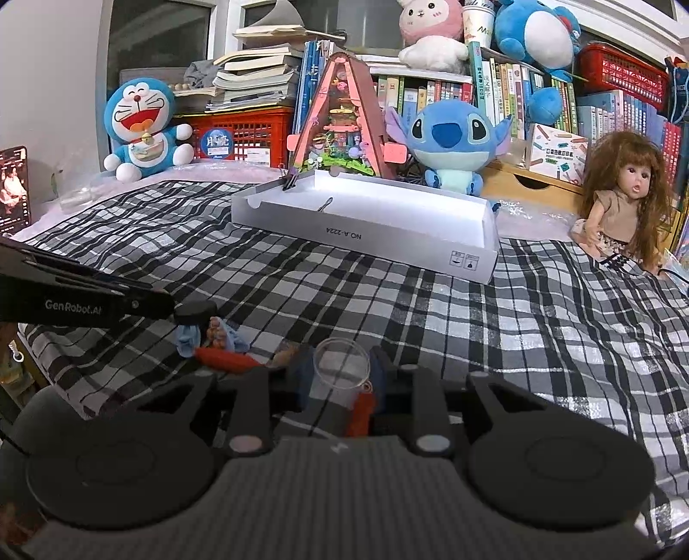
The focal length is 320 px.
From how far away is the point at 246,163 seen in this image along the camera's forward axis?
662mm

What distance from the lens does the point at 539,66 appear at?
46.2 centimetres

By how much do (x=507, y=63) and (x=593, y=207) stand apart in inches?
13.03

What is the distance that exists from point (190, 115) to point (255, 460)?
31.46 inches

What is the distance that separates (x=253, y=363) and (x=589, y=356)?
249mm

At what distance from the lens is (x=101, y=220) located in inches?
14.84

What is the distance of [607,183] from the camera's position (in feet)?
1.264

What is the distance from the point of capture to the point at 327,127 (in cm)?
52.4

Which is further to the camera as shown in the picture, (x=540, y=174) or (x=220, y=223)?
(x=540, y=174)

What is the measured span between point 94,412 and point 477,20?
32.14 inches

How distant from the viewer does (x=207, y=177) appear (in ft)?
1.865

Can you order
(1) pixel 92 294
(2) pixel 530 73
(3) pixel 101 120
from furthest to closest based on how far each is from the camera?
(3) pixel 101 120, (2) pixel 530 73, (1) pixel 92 294

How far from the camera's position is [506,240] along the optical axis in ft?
1.311

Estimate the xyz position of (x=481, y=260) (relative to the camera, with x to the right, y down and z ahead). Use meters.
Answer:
(0.131, -0.012, 0.279)

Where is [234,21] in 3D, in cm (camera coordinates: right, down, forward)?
(-33.3, -79.8, 74.3)

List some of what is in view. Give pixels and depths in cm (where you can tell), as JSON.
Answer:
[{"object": "clear plastic cup", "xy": [341, 371]}, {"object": "long-haired doll", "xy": [620, 203]}, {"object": "Stitch plush", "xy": [450, 138], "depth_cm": 43.5}, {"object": "pink triangular diorama", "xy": [342, 125], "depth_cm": 51.3}, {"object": "Doraemon plush", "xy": [140, 129], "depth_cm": 56.0}]

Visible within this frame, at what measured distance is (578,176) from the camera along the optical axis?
1.552 feet

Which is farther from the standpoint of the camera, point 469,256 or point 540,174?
point 540,174
